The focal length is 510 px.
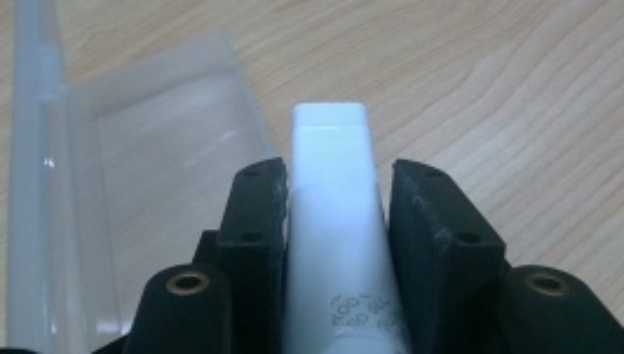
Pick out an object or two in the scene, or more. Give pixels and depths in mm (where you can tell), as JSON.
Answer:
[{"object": "white squeeze tube", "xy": [331, 198], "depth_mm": 109}, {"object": "clear plastic case", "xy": [102, 153]}]

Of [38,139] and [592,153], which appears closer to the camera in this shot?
[38,139]

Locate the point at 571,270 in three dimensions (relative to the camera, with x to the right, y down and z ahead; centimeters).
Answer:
(7.9, 2.9, 15.7)

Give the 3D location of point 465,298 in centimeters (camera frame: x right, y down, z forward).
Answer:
(2.3, 1.8, 7.6)

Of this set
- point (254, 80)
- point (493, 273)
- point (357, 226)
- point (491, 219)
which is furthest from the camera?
point (254, 80)

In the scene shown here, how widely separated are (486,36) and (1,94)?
23.4 cm

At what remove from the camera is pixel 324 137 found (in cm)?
13.7

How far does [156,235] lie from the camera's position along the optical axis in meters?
0.19

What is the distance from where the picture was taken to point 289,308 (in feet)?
0.29

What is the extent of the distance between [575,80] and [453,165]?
6.1 cm

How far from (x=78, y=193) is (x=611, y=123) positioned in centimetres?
20.5

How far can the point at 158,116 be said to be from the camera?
0.734 ft

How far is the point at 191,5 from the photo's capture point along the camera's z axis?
0.27 meters

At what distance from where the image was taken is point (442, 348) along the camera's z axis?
0.08m

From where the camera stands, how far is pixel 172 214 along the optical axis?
192 millimetres

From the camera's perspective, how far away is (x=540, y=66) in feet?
0.68

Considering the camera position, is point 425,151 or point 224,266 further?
point 425,151

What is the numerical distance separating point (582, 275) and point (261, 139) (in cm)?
12.2
